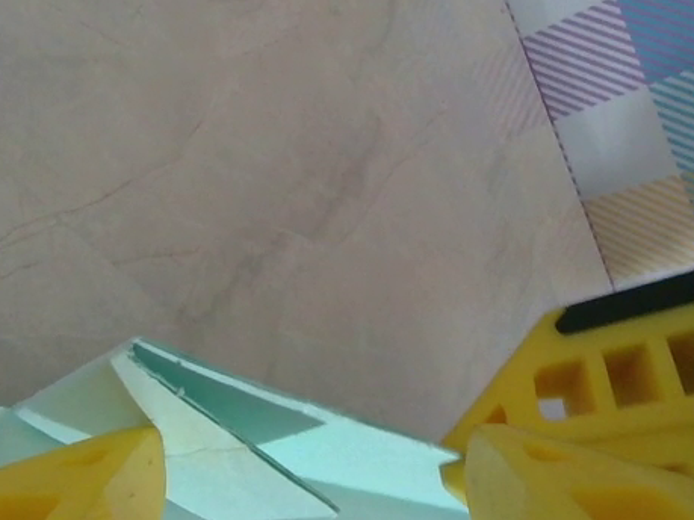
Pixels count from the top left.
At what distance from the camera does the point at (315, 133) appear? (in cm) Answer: 22.7 centimetres
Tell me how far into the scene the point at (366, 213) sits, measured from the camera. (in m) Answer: 0.243 metres
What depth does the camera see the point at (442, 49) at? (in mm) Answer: 364 millimetres
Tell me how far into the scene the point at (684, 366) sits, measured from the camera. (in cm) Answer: 11.4 centimetres
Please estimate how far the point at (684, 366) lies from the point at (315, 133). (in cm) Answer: 15.2 centimetres
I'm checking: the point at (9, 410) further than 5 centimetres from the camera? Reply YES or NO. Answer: YES
